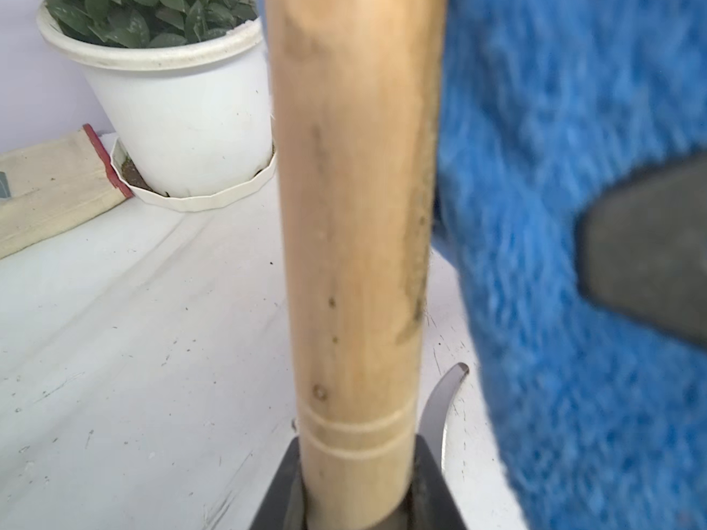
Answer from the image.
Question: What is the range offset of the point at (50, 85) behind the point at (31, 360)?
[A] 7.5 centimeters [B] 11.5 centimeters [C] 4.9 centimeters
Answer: [B] 11.5 centimeters

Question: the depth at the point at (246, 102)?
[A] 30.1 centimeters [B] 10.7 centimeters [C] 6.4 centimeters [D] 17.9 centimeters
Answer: [A] 30.1 centimeters

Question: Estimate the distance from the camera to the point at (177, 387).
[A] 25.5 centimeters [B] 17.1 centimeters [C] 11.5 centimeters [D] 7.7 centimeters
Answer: [A] 25.5 centimeters

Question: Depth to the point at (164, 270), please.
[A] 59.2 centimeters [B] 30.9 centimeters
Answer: [B] 30.9 centimeters

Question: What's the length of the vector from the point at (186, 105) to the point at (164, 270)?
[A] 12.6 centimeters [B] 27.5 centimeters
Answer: [A] 12.6 centimeters

